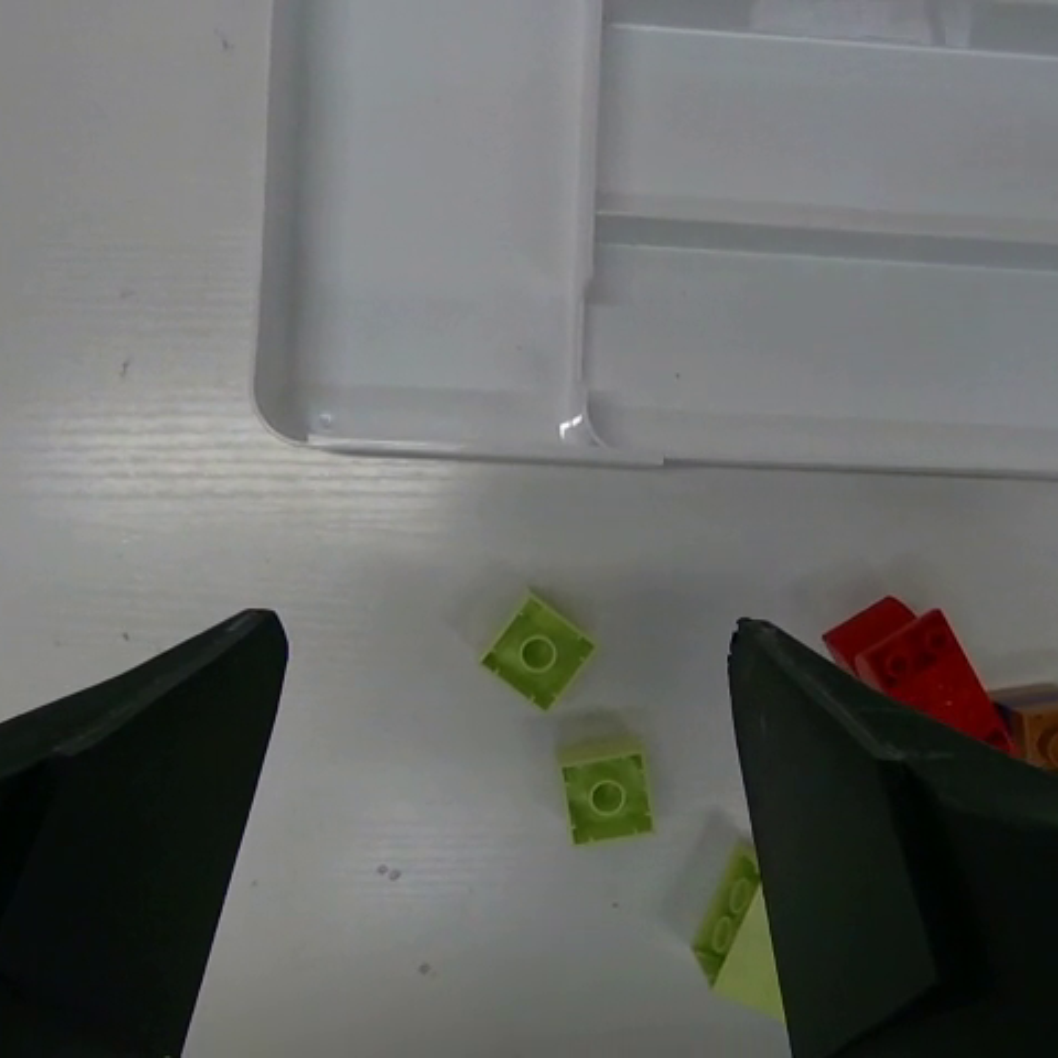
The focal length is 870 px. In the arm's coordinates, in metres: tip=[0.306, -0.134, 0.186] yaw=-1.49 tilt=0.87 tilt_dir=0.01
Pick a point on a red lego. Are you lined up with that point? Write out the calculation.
Red lego: pixel (920, 666)
Where the gripper would land if lowered vertically: (475, 574)
Error right in the image ≈ 0.152 m
Error up in the image ≈ -0.029 m
Image right, in the arm's axes = (cos(yaw), sin(yaw)) = (cos(-1.49), sin(-1.49)) = (0.081, -0.997)
Image up, in the arm's axes = (-sin(yaw), cos(yaw)) = (0.997, 0.081)
Move = error right × image right + error up × image up = 0.152 × (0.081, -0.997) + (-0.029) × (0.997, 0.081) = (-0.017, -0.154) m
Goal = tip + move = (0.306, -0.134) + (-0.017, -0.154) = (0.289, -0.288) m
Length of the move = √((-0.017)² + (-0.154)²) = 0.155 m
Lined up (within 0.02 m)? 0.155 ≥ 0.02, so no
